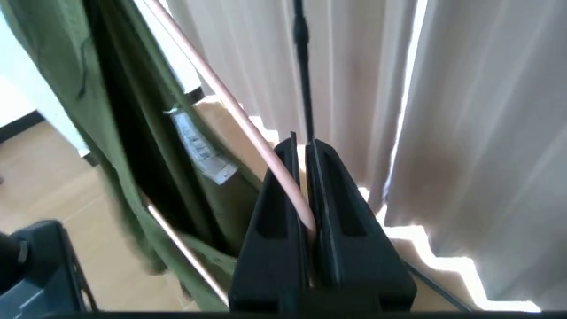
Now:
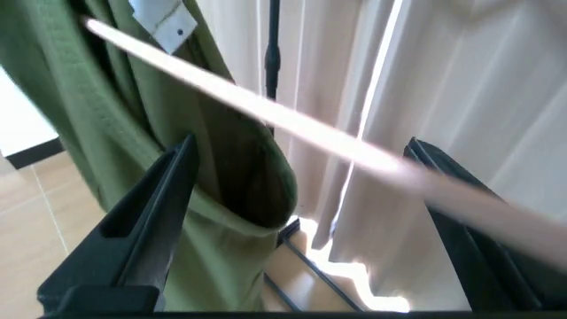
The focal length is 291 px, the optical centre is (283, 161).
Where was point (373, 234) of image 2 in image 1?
[429, 196]
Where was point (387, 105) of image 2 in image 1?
[431, 59]
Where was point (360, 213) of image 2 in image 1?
[412, 176]
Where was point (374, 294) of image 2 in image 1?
[436, 255]
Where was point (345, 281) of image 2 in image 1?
[404, 243]
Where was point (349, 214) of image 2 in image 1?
[401, 178]
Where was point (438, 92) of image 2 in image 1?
[489, 36]
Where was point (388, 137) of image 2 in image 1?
[435, 94]
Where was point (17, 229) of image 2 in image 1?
[103, 219]
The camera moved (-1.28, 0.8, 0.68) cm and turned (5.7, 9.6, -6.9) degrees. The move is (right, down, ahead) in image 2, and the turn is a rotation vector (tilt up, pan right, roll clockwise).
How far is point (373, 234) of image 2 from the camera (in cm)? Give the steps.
Same point in image 1: (429, 196)
Lens distortion: small
With the camera's turn undone = (429, 196) rotated by (-5.7, -9.6, 6.9) degrees = (368, 236)
Shift in x = 368 - 373 = -5 px, too small to triangulate
Depth ≈ 89.1 cm
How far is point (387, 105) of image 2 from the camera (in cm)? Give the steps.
Same point in image 1: (431, 59)
Lens distortion: small
With the camera's turn undone = (431, 59) rotated by (-5.7, -9.6, 6.9) degrees = (379, 110)
Shift in x = 379 - 387 = -8 px, too small to triangulate
Depth ≈ 62.6 cm
